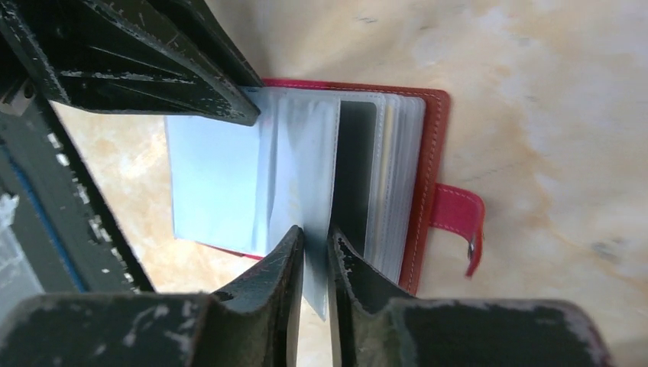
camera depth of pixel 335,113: 137 mm
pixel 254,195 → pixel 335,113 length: 68 mm
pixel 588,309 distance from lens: 139 mm
